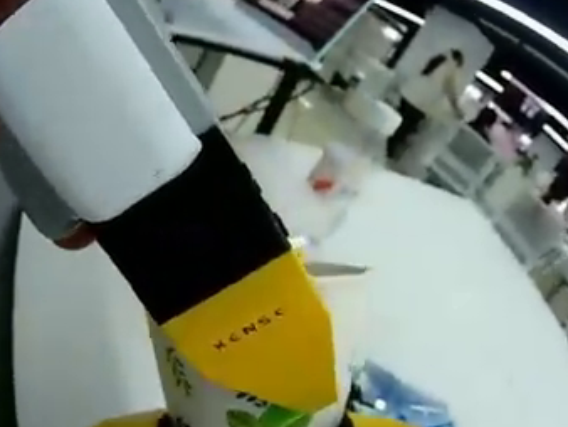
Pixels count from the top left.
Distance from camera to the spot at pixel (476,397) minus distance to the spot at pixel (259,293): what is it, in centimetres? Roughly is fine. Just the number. 30
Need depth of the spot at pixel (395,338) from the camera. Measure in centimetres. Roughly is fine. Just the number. 36
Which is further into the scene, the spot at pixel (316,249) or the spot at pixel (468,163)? spot at pixel (468,163)
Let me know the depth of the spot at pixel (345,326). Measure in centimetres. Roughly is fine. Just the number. 9
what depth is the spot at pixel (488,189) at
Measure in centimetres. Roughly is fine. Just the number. 283
